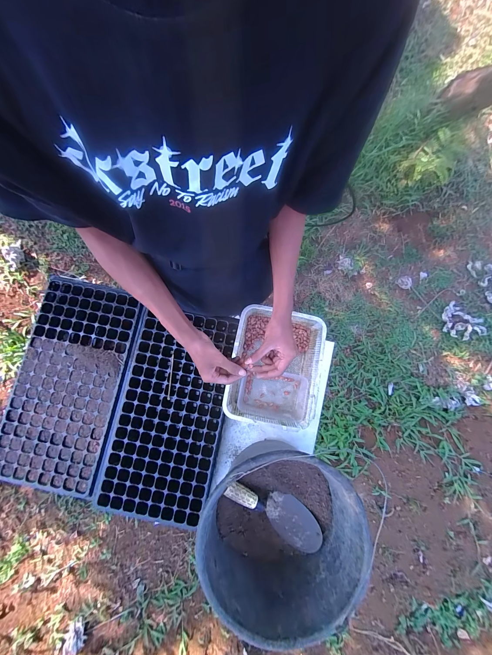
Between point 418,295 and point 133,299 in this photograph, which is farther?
point 418,295

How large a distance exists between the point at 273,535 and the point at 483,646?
4.800 feet

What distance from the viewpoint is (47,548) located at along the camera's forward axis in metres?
1.13

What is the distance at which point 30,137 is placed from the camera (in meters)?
0.21

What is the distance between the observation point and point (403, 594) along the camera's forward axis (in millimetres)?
1041

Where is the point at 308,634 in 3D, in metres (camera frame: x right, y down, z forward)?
(0.103, 0.509, 0.404)

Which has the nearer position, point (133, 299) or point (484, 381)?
point (133, 299)

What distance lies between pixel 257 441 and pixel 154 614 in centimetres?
114.3

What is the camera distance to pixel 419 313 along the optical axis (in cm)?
137.9

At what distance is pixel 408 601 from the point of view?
40.99 inches

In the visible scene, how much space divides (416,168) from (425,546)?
5.562 ft

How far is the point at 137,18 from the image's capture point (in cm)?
14.0

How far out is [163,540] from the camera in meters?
1.14

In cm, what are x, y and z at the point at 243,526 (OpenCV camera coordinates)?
(-0.6, 44.2, 54.0)

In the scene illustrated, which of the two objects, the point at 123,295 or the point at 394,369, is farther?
the point at 394,369

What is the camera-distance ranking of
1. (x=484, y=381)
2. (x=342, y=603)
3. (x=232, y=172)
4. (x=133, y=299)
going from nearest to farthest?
(x=232, y=172), (x=342, y=603), (x=133, y=299), (x=484, y=381)

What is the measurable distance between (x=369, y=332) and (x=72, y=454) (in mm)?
1382

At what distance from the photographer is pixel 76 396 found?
2.021 ft

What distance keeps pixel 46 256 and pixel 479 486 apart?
2414mm

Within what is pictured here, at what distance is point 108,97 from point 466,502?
1.71 m

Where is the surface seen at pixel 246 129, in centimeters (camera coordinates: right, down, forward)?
(0.0, -17.7, 21.8)

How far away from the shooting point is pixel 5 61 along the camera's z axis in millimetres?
163

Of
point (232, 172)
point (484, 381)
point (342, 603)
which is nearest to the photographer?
point (232, 172)
